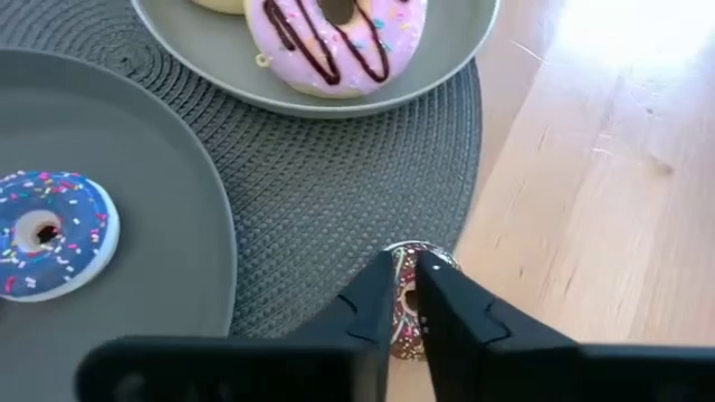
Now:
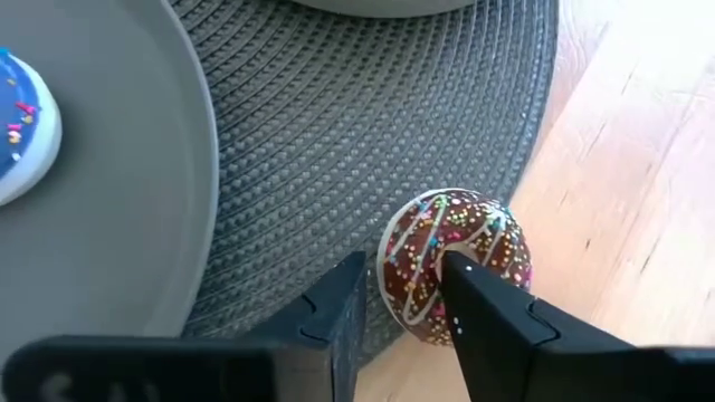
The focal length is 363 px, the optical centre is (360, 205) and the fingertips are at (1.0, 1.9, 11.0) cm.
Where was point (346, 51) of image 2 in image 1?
[322, 144]
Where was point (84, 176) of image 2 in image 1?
[138, 260]
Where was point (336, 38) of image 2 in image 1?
[313, 135]
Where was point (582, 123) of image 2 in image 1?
[508, 179]
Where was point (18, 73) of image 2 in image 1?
[93, 192]
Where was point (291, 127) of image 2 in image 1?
[284, 206]
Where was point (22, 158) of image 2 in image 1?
[99, 250]
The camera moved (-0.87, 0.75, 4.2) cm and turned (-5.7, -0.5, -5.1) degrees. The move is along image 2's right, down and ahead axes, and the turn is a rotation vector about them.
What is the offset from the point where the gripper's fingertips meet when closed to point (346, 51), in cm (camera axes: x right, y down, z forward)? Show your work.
Match in image 1: (322, 144)
Lens distortion: small
Without the rotation = (322, 144) rotated by (5.7, 0.5, 5.1) degrees = (332, 103)
Shift in y = 103 - 51 = 52 px
Pixels from centre = 103 - 205 = -102 px
Depth = (focal length * move down - pixels from centre * move ahead) / shift = (363 * 0.75 - (-102) * 4.2) / 52 = (272.25 - (-428.4)) / 52 = 700.65 / 52 = 13.5 cm
Right of the camera = (x - centre x) * depth / focal length = (346 - 360) * 13.5 / 363 = -0.5 cm
Down from the camera = (y - centre y) * depth / focal length = (51 - 205) * 13.5 / 363 = -5.7 cm
Offset = (right, down, depth) - fingertips = (-0.5, -5.7, 13.5) - (1.0, 1.9, 11.0) = (-1.5, -7.6, 2.5) cm
Between the fingers? no
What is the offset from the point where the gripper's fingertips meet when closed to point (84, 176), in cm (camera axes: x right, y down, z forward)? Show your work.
Match in image 1: (138, 260)
Lens distortion: small
Without the rotation = (138, 260) rotated by (5.7, 0.5, 5.1) degrees = (142, 204)
Shift in x = 142 - 84 = 58 px
Pixels from centre = 142 - 360 = -218 px
Depth = (focal length * move right - pixels from centre * move ahead) / shift = (363 * (-0.87) - (-218) * 4.2) / 58 = (-315.81 - (-915.6)) / 58 = 599.79 / 58 = 10.3 cm
Right of the camera ≈ -8.0 cm
Down from the camera ≈ -0.8 cm
Offset = (right, down, depth) - fingertips = (-8.0, -0.8, 10.3) - (1.0, 1.9, 11.0) = (-9.0, -2.7, -0.7) cm
Between the fingers? no
